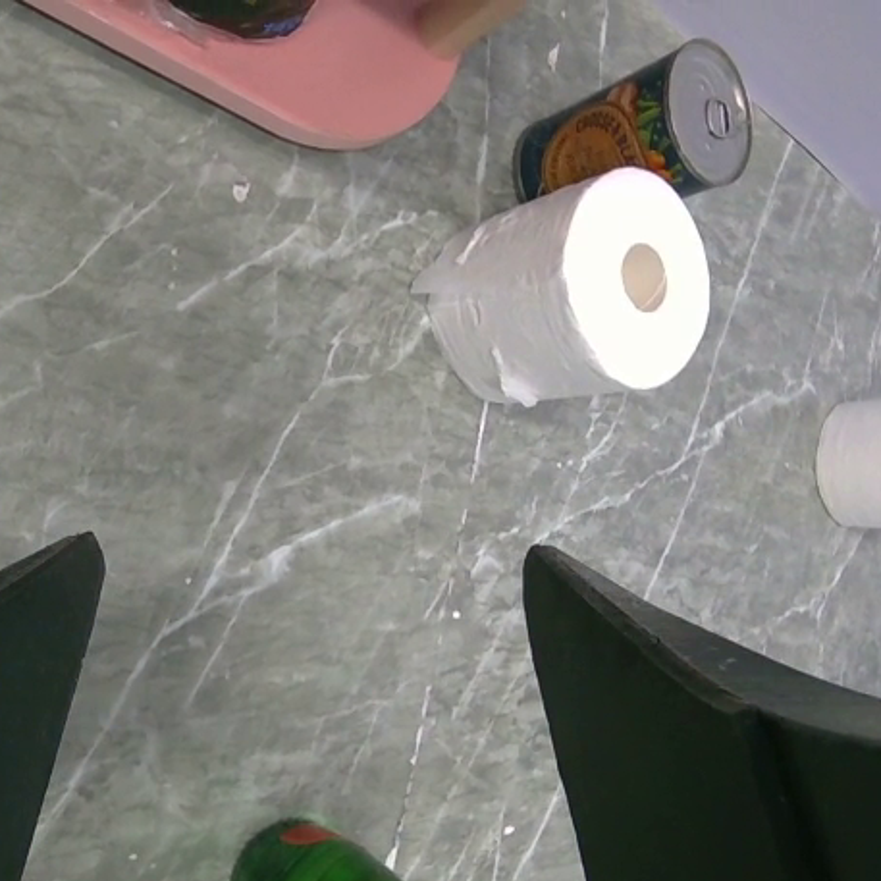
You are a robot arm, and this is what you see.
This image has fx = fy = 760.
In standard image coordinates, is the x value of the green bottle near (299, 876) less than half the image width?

yes

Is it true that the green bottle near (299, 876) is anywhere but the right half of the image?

yes

